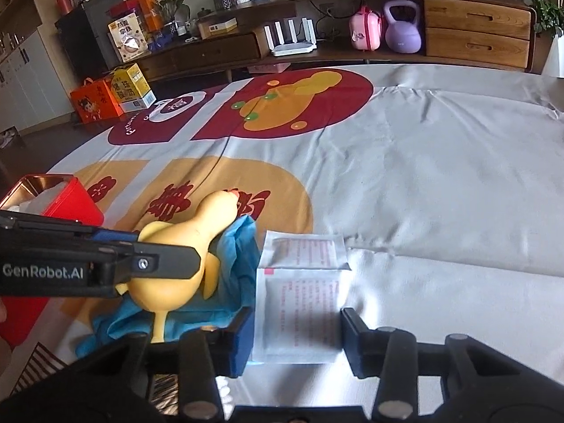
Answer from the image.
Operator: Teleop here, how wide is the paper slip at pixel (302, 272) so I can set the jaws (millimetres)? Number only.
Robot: 40
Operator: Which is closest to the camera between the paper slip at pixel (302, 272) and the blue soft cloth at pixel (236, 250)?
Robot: paper slip
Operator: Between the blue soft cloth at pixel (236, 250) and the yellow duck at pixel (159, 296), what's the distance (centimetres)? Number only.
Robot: 5.8
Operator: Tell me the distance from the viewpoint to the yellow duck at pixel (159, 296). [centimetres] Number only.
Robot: 17.2
